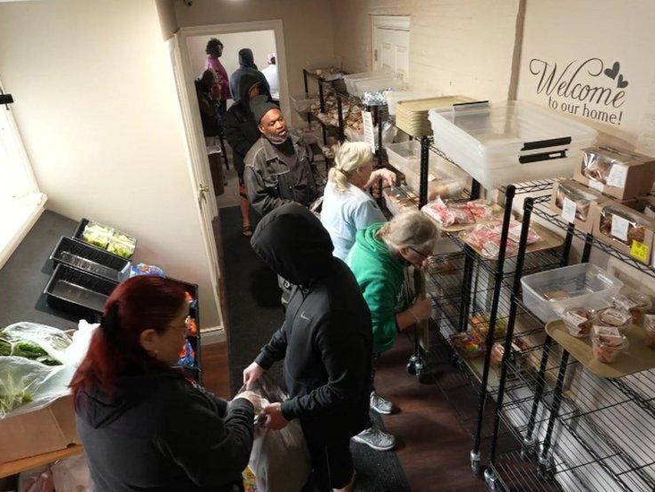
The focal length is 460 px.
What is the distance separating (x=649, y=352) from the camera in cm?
144

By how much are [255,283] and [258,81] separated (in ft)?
6.56

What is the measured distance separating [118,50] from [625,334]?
2.60 meters

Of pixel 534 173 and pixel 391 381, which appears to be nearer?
pixel 534 173

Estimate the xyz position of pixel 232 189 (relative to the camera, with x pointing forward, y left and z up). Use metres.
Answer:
(6.29, 1.32, 0.78)

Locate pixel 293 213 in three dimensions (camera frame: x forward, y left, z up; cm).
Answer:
(148, 11, 11)

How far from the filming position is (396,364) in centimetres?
312

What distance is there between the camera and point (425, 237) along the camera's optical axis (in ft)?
6.09

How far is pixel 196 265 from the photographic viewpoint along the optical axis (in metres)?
3.01

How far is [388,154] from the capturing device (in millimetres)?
3044

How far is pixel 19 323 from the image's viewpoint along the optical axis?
179 centimetres

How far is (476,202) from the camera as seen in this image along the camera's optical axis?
93.0 inches

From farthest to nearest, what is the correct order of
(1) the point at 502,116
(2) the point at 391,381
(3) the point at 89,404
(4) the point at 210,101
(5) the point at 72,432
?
(4) the point at 210,101, (2) the point at 391,381, (1) the point at 502,116, (5) the point at 72,432, (3) the point at 89,404

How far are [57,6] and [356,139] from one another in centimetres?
204

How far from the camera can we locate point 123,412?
1114 mm

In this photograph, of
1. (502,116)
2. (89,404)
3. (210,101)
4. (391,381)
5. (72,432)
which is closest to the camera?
(89,404)

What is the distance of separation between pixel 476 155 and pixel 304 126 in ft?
13.3

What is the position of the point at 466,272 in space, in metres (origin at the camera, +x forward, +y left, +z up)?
(2.67, -0.81, -0.16)

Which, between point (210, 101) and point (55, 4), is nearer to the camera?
point (55, 4)

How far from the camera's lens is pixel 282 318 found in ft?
11.9

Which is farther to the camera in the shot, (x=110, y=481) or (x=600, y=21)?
(x=600, y=21)

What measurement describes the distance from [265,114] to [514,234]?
196cm

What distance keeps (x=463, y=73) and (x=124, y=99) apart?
6.20 feet
